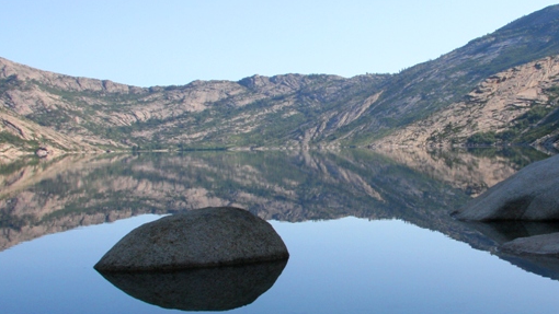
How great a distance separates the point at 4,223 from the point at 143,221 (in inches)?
213

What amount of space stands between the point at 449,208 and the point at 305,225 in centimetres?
754

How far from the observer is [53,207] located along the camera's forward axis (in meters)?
34.8

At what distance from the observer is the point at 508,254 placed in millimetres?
17184

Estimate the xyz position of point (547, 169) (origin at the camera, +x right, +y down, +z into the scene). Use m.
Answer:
(10.32, 0.43, 24.29)

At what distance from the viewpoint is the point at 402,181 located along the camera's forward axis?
162 feet

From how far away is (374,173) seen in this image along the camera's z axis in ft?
204

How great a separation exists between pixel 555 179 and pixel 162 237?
1466cm

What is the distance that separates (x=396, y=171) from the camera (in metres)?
64.3

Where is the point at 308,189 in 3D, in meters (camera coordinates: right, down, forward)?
(2.02, 2.22, 43.96)

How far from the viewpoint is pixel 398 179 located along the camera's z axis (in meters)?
50.7

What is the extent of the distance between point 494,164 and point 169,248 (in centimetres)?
5466

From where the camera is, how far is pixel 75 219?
2962 cm

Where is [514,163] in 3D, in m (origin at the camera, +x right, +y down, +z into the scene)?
(23.38, 0.59, 63.13)

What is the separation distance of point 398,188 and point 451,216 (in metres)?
15.8

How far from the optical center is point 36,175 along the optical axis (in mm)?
69369

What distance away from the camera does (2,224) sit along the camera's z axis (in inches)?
1091

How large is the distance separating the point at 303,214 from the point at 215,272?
13.6 metres
